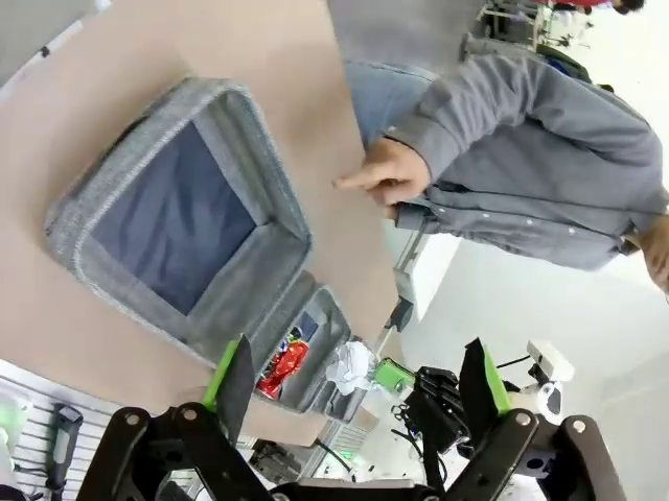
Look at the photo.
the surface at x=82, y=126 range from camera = 271 millimeters
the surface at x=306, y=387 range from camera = 791 millimeters
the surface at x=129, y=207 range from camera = 345 millimeters
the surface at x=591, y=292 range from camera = 2396 millimeters
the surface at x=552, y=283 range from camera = 2650 millimeters
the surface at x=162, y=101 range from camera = 302 millimeters
